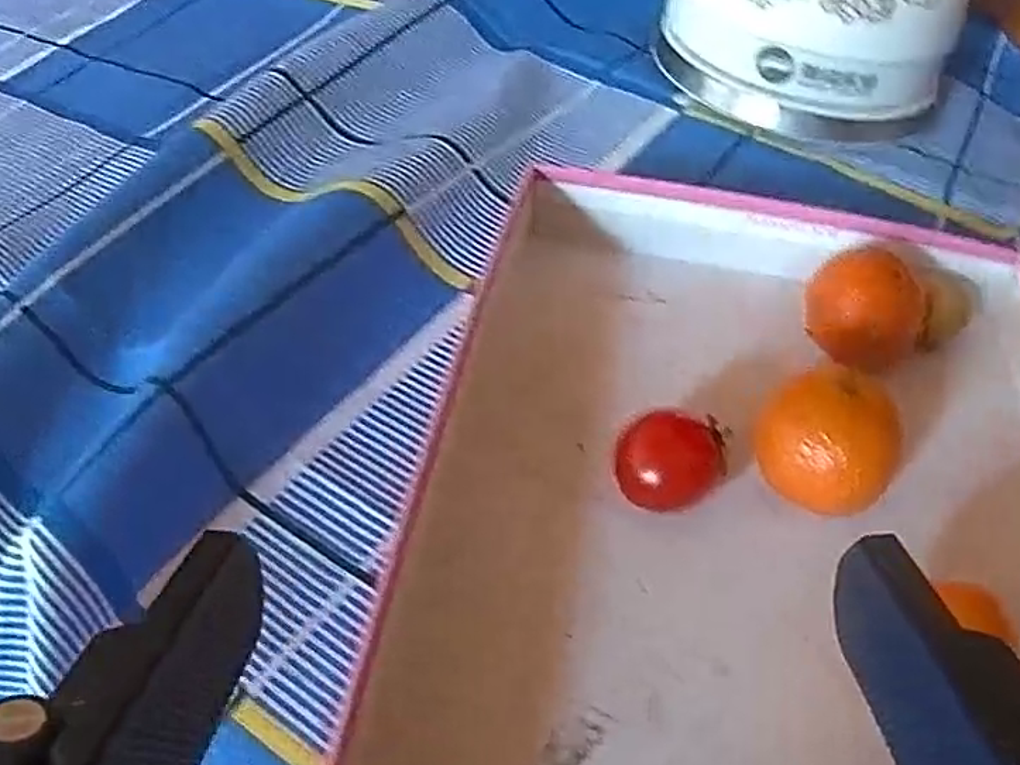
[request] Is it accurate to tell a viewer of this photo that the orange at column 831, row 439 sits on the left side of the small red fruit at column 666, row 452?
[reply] no
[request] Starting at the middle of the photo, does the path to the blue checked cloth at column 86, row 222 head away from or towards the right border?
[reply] away from
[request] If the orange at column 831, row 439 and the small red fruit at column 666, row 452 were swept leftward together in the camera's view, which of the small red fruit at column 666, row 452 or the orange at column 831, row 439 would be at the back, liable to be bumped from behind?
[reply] the orange
